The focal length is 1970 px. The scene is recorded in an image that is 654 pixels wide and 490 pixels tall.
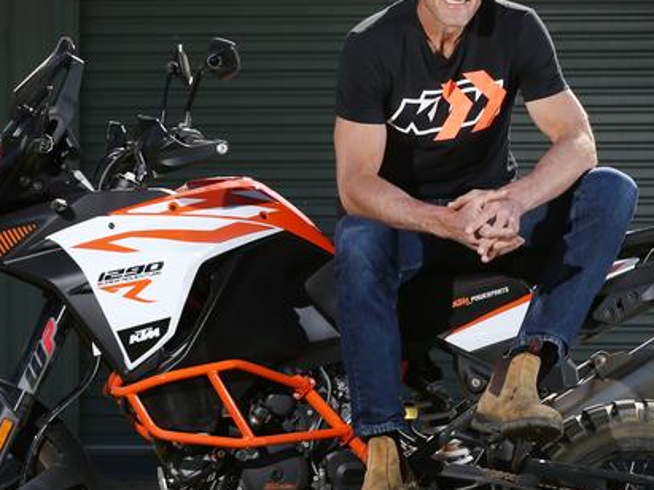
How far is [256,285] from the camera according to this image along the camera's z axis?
519cm

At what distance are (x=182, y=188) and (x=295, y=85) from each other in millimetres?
6487

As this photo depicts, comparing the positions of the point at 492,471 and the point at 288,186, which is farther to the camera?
the point at 288,186

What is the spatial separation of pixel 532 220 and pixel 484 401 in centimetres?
52

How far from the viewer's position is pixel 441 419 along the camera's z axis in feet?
17.0

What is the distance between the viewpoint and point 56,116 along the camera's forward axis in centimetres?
534

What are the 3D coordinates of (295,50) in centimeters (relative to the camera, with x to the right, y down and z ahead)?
(-19, -116, 1175)

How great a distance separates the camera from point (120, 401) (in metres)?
5.25

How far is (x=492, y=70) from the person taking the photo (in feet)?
17.2

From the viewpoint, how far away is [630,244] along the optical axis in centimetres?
524

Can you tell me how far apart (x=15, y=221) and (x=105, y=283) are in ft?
1.03

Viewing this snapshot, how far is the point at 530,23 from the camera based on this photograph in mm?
5279

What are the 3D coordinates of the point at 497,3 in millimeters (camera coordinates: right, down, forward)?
(459, -650, 5335)

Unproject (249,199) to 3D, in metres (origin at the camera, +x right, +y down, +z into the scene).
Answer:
(-0.21, -0.12, 5.24)

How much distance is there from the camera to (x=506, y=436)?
4.96 metres

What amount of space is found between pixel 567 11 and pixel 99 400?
360 cm

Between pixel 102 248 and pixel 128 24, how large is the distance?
22.2ft

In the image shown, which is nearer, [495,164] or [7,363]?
[495,164]

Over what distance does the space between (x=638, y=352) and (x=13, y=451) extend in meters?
1.71

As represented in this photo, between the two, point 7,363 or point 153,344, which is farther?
point 7,363

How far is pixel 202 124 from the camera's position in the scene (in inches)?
462
